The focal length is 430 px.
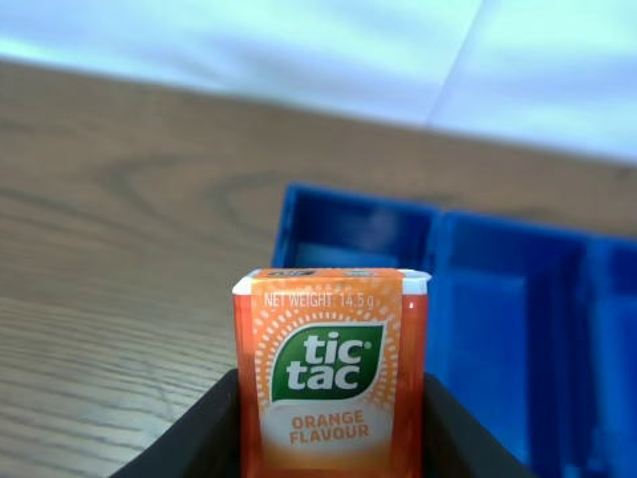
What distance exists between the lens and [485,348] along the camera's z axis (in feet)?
1.039

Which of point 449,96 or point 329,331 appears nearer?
point 329,331

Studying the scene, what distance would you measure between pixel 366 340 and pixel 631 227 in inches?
15.64

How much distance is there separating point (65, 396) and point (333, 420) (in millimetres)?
289

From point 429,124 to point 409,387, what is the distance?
1.128 feet

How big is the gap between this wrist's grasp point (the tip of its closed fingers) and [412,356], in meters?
0.032

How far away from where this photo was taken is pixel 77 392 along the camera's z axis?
292 mm

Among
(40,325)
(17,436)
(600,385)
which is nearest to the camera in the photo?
(600,385)

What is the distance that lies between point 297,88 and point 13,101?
0.824 ft

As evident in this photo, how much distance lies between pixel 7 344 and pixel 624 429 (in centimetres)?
43.9

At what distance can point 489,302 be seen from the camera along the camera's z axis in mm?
330

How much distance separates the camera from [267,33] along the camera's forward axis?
1.046ft

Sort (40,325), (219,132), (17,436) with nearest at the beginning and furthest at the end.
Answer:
(17,436) → (40,325) → (219,132)

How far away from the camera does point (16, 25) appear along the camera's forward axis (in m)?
0.359

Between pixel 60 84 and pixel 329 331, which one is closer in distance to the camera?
pixel 329 331

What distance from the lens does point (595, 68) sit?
0.297 meters

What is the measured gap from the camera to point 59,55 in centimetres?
38.3

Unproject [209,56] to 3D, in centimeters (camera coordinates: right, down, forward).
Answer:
(-8.9, -14.9, 35.0)

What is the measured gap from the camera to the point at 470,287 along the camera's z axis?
0.334 meters

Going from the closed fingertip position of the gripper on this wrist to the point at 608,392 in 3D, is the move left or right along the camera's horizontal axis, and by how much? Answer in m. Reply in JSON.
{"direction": "right", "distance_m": 0.158}

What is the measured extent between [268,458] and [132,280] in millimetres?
282

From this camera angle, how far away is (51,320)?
1.015ft

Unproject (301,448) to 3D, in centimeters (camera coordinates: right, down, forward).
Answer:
(-0.3, 3.6, 7.4)

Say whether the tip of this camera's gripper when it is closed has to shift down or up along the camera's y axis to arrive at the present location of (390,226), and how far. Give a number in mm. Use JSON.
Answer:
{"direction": "up", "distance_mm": 45}

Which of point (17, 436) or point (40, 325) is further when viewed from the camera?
point (40, 325)

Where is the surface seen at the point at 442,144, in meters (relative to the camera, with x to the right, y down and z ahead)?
(0.112, -0.086, 0.388)

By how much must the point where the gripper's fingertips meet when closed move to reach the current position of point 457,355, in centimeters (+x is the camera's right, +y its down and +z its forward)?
(10.0, 4.9, 21.7)
